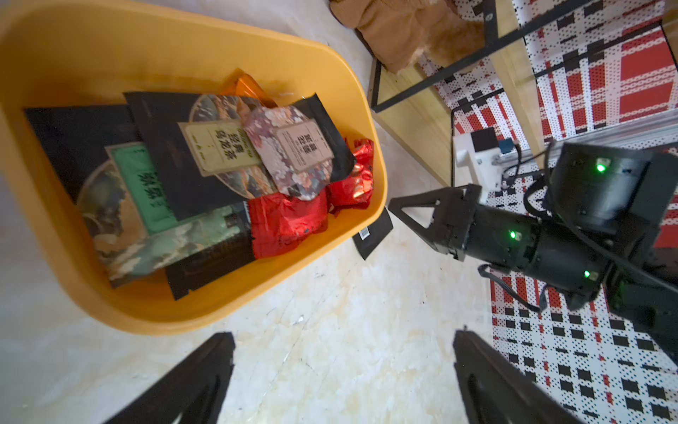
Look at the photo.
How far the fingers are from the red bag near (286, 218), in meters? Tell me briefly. 0.111 metres away.
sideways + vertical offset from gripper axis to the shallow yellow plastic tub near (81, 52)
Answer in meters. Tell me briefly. Go 0.145 metres left and 0.102 metres up.
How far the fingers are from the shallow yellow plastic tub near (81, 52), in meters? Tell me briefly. 0.199 metres away.
